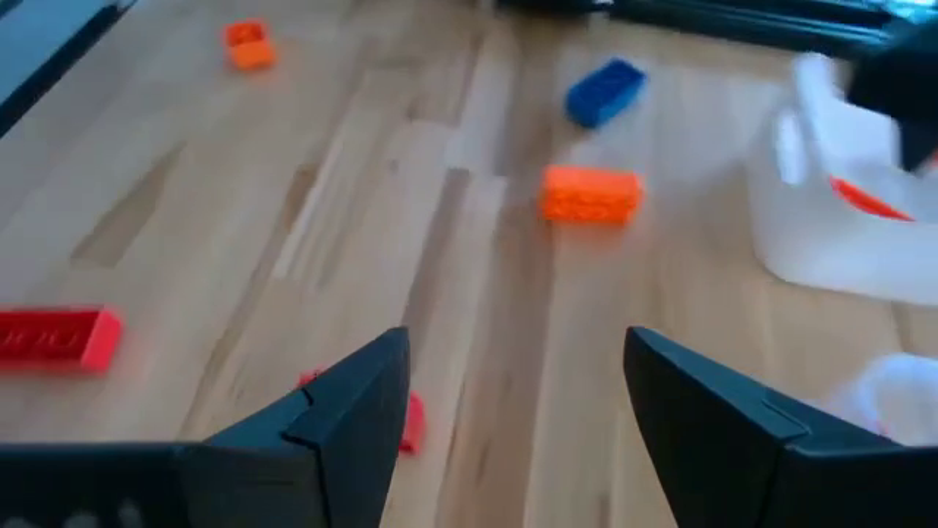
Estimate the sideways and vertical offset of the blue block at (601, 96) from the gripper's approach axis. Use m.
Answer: It's 0.09 meters to the right and 0.05 meters up.
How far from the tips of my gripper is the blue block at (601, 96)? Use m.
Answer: 0.31 meters away.
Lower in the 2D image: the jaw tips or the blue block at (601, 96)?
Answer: In the 2D image, the jaw tips appear lower than the blue block at (601, 96).
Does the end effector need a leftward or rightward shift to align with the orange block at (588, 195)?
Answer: For the orange block at (588, 195), it's right.
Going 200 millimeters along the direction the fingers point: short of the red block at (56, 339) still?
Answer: No.
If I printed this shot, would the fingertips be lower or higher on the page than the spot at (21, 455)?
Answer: In the shot, the fingertips appear higher than the spot at (21, 455).
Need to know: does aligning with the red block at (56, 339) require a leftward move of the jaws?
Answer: Yes.
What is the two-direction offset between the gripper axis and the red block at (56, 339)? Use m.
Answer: To line the gripper up with the red block at (56, 339) in its own frame, it should move 0.23 meters to the left and 0.07 meters down.
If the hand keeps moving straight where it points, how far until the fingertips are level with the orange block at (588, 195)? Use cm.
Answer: Around 21 centimeters to go.
